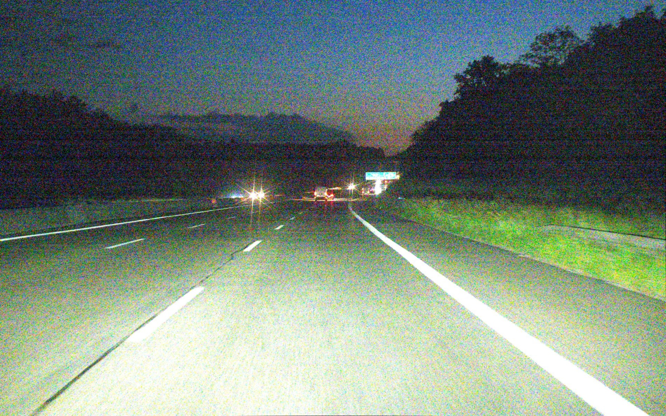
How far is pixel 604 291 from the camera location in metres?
18.7

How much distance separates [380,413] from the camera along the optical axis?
8.09m

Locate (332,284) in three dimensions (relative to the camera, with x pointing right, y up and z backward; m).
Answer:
(0.02, -1.29, -19.15)

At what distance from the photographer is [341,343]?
38.6 feet

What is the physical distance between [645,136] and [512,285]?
18407 mm

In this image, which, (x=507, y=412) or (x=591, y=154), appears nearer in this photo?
(x=507, y=412)

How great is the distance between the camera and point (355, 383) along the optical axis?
937 centimetres

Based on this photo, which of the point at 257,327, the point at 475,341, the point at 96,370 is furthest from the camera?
the point at 257,327

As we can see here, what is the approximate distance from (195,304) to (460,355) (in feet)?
17.3

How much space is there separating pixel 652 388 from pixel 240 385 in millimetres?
3248

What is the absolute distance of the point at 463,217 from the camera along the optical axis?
45.7m

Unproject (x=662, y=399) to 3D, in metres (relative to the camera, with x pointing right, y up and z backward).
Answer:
(2.49, -1.46, -8.93)

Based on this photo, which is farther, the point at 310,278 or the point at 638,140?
the point at 638,140

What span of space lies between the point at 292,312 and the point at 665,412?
7045 millimetres

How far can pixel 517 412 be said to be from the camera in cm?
826

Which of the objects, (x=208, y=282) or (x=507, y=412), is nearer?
(x=507, y=412)

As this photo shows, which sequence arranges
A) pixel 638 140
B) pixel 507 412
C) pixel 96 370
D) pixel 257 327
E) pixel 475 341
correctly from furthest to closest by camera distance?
pixel 638 140 → pixel 257 327 → pixel 475 341 → pixel 96 370 → pixel 507 412

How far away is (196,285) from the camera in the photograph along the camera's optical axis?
60.9 feet

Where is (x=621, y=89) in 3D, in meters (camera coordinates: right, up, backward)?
(10.15, 3.95, -41.51)

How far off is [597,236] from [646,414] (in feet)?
48.8

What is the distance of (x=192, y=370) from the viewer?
32.5 ft

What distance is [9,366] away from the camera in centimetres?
1008

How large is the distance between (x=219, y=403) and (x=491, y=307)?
780 centimetres
